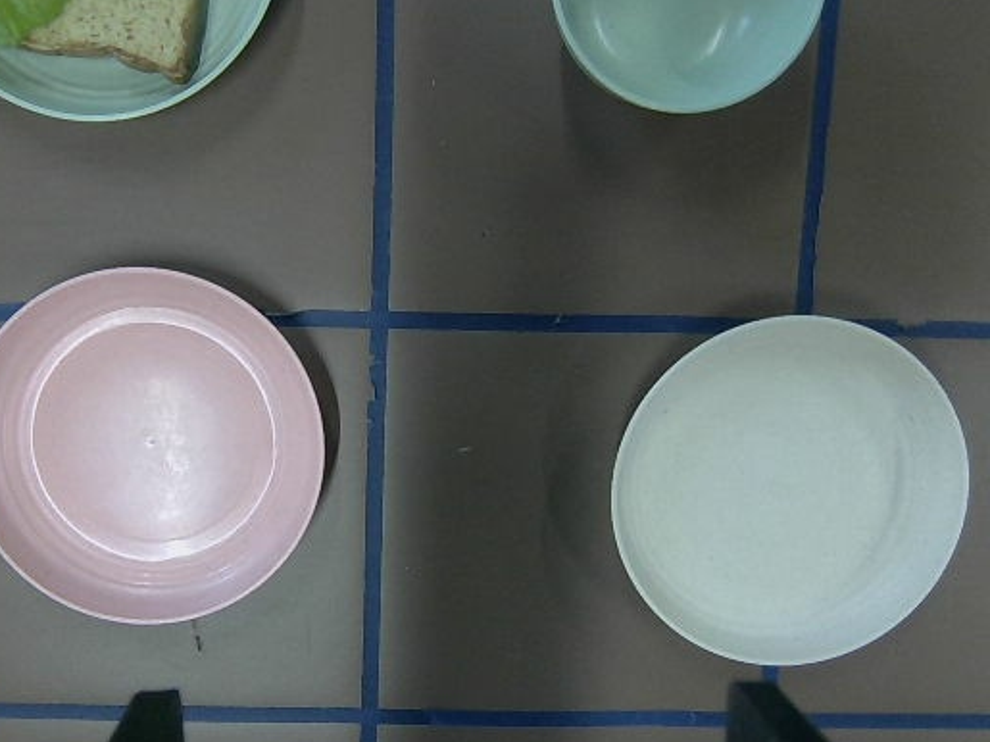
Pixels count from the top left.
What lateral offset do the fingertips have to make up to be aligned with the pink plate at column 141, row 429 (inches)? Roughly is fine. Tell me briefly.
From here, 6 in to the left.
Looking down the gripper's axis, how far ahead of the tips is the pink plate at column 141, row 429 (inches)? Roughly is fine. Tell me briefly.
14 in from the fingertips.
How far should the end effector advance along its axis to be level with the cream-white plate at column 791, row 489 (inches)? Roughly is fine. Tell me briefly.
Approx. 14 in.
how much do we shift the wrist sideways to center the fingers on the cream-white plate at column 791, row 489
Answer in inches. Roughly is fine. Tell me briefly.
From here, 9 in to the right.
